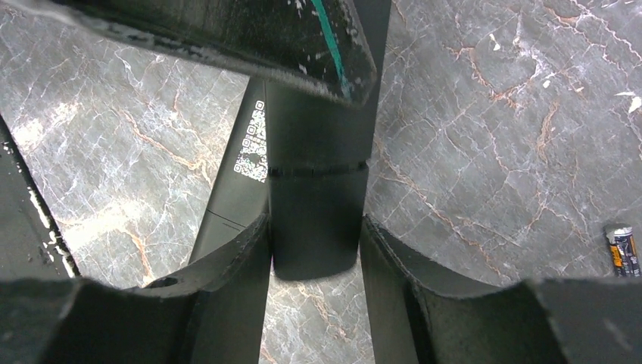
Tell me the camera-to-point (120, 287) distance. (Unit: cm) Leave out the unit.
21.1
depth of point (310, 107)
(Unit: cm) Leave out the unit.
10.9
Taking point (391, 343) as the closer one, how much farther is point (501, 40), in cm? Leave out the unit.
8.3
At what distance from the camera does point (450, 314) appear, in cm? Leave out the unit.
4.8
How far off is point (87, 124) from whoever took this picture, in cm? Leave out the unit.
20.7
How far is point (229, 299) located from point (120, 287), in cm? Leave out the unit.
17.7
